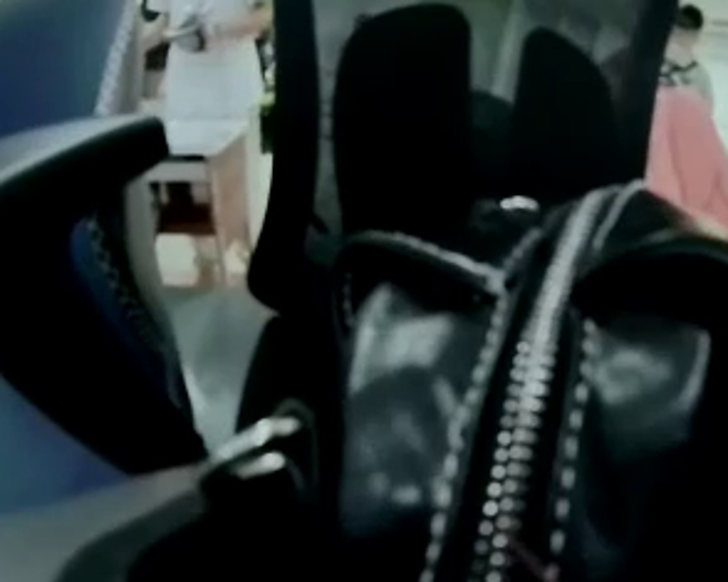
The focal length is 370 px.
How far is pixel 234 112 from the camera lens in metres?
1.305

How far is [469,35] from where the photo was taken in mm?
313

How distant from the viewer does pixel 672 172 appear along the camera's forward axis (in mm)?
744

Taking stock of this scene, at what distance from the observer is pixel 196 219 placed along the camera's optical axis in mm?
1350

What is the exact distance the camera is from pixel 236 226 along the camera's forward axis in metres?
1.398

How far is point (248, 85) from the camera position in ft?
4.179

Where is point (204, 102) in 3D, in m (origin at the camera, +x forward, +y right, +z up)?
(1.261, -0.594, 0.650)

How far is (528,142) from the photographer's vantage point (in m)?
0.357

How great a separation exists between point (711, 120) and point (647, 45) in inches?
28.38

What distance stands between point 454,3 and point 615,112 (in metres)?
0.230

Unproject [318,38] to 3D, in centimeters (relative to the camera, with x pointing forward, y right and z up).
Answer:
(31.1, -5.3, 22.9)

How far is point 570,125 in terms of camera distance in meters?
0.347

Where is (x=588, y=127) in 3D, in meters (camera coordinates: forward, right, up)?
(0.348, 0.247, 0.191)

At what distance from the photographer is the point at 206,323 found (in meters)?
1.164
